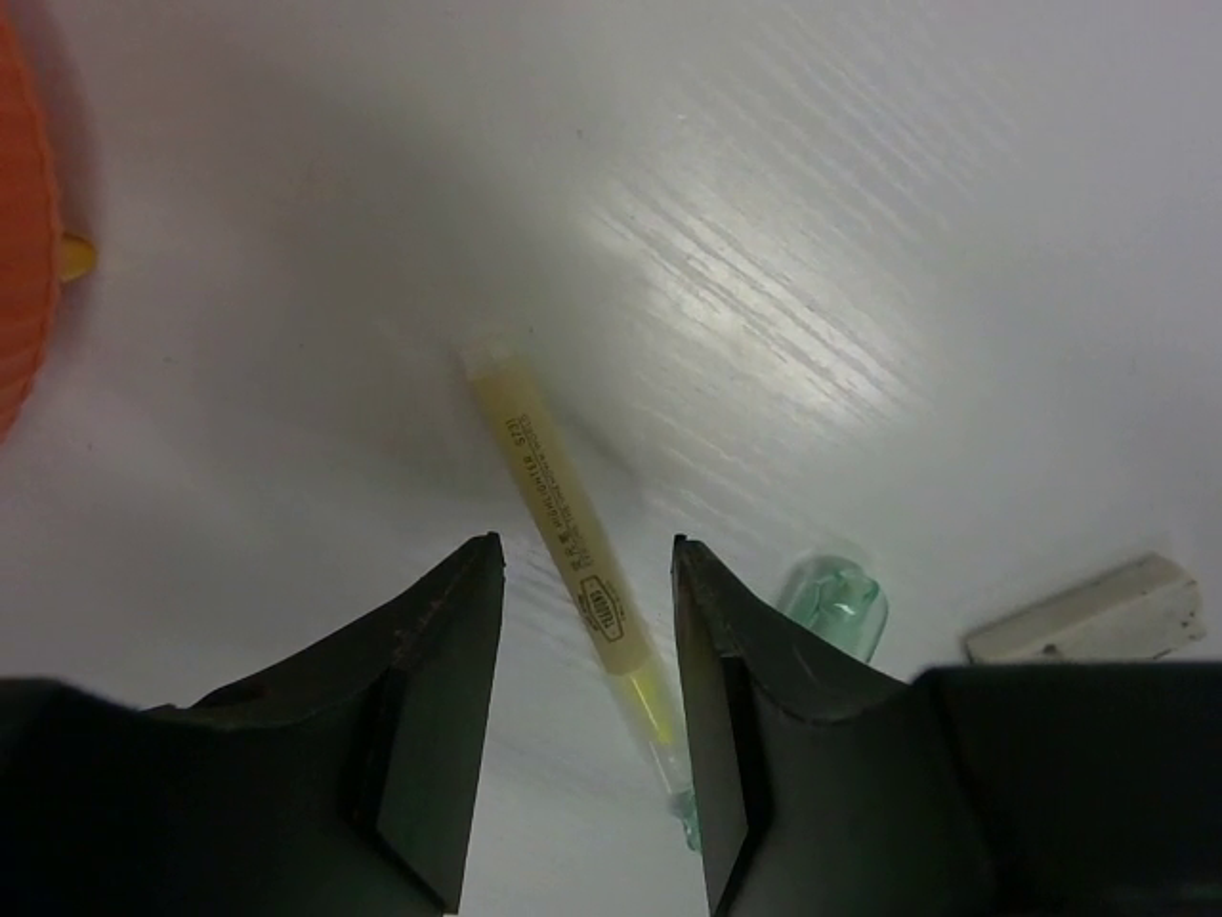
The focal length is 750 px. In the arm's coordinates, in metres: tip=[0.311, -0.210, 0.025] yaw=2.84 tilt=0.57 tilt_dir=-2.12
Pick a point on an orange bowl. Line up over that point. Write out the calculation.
Orange bowl: pixel (31, 230)
Spot straight below the gripper: (576, 524)
Offset right in the picture: about -0.087 m
Offset up in the picture: about 0.062 m
Picture right, in the arm's axes = (cos(yaw), sin(yaw)) = (cos(2.84), sin(2.84)) = (-0.955, 0.297)
Picture up, in the arm's axes = (-sin(yaw), cos(yaw)) = (-0.297, -0.955)
Move = offset right * picture right + offset up * picture up = -0.087 * (-0.955, 0.297) + 0.062 * (-0.297, -0.955) = (0.065, -0.085) m
Target = tip + move = (0.311, -0.210) + (0.065, -0.085) = (0.376, -0.295) m
Distance to move = sqrt(0.065^2 + (-0.085)^2) = 0.107 m
Lined up to begin with (within 0.02 m)? 0.107 >= 0.02, so no
